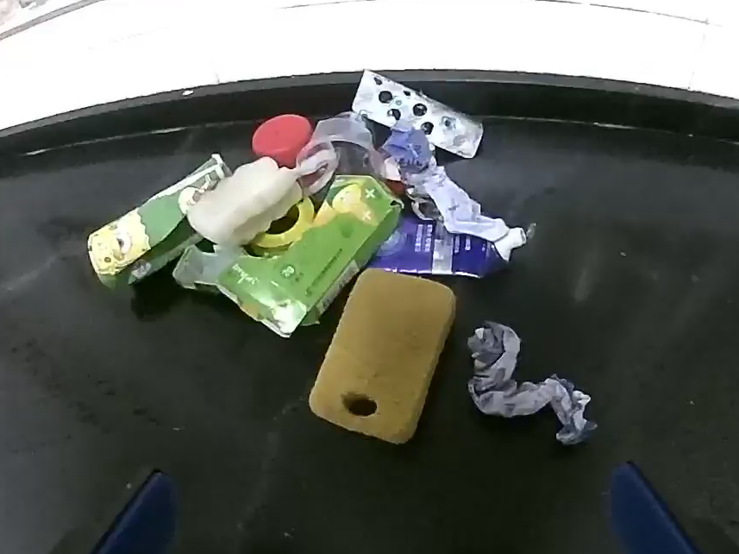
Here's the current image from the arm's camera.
Is the horizontal gap from the grey rag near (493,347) to the left edge bigger than half the image width?
1. yes 2. no
1. yes
If the grey rag and the yellow sponge were both pushed rightward across the camera's view, which of the grey rag or the yellow sponge would be in the lead?
1. the grey rag 2. the yellow sponge
1. the grey rag
If the photo is rotated 90 degrees clockwise, which ends up farther left: the grey rag or the red cap near (278,137)?
1. the red cap 2. the grey rag
2. the grey rag
Which of the red cap near (278,137) or the grey rag survives longer if the picture is cropped downward from its top?
1. the red cap 2. the grey rag
2. the grey rag
